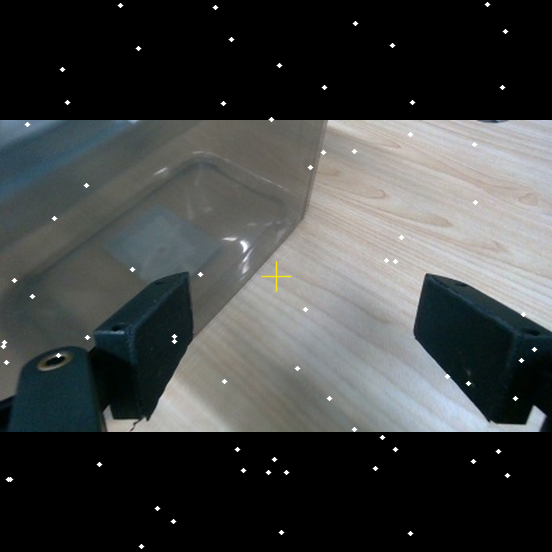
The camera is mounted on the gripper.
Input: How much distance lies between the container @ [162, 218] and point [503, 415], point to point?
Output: Approx. 21.8 centimetres.
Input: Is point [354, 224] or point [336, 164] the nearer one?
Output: Point [354, 224].
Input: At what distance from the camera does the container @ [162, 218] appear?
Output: Approx. 21.5 centimetres.
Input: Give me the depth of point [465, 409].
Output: Approx. 14.1 centimetres.
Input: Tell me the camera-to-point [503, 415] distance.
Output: Approx. 6.3 centimetres.
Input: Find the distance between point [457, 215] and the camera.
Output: Approx. 20.5 centimetres.
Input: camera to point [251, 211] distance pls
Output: Approx. 21.5 centimetres.
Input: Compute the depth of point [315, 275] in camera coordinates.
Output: Approx. 18.4 centimetres.
